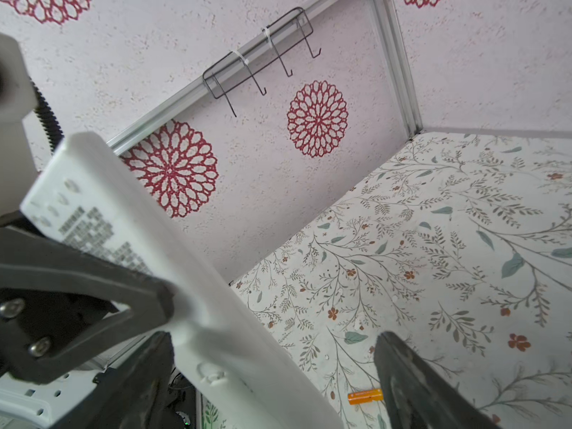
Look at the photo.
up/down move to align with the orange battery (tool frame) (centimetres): down: 21.6
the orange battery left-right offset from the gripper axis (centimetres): right: 10.4
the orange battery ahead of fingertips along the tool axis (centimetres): 9.1
